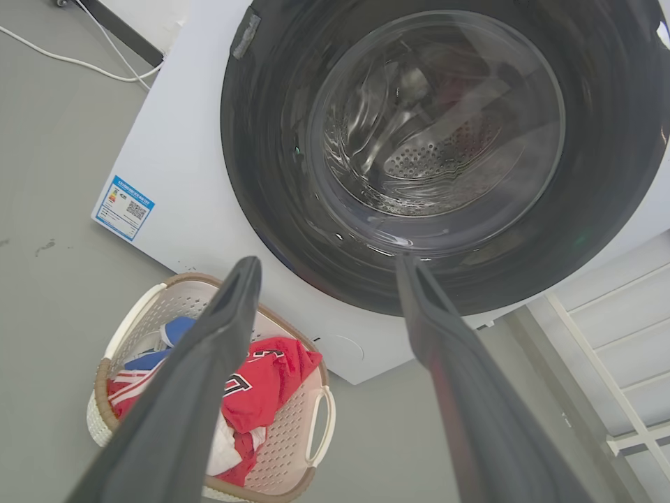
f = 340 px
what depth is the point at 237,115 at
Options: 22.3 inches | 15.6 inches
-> 15.6 inches
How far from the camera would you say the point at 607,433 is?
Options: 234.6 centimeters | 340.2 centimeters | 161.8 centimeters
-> 161.8 centimeters
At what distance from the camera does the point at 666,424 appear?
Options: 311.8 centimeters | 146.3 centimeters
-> 146.3 centimeters
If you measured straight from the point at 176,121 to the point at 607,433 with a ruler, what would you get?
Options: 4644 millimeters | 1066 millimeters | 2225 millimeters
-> 2225 millimeters
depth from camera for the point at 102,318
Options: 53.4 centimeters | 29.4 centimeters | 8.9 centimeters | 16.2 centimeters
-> 53.4 centimeters
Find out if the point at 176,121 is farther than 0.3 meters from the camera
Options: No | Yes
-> Yes
